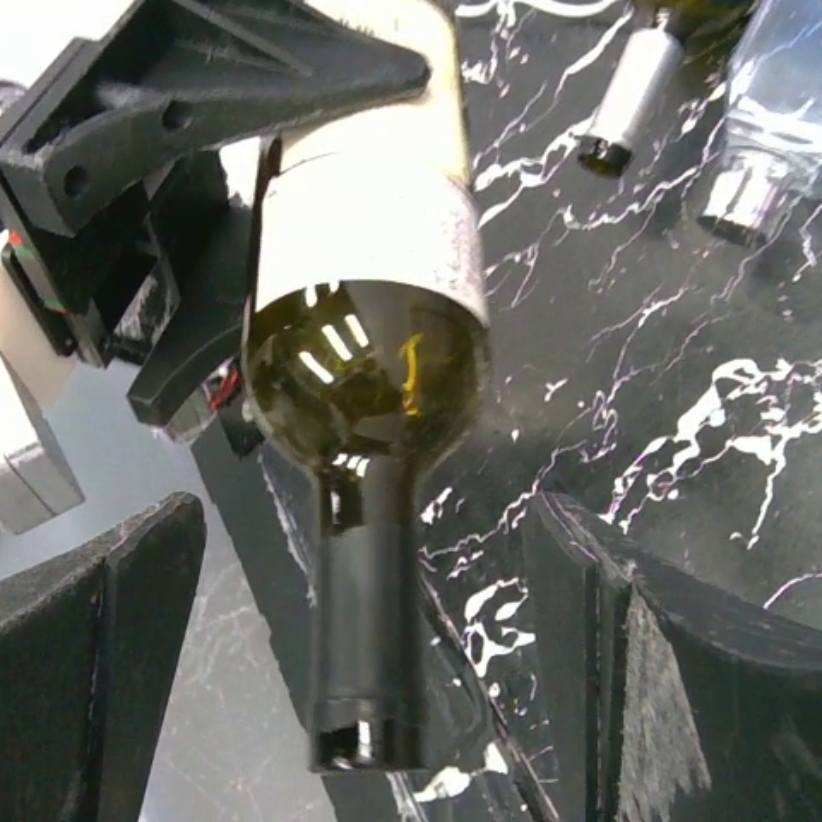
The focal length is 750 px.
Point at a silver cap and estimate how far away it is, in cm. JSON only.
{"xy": [752, 197], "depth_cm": 32.7}
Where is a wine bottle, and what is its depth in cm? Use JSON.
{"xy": [363, 351], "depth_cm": 19.0}
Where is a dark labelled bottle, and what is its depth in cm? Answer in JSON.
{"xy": [661, 52], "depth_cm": 37.7}
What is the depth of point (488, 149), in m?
0.496
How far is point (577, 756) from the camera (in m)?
0.114
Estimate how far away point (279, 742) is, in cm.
48.7
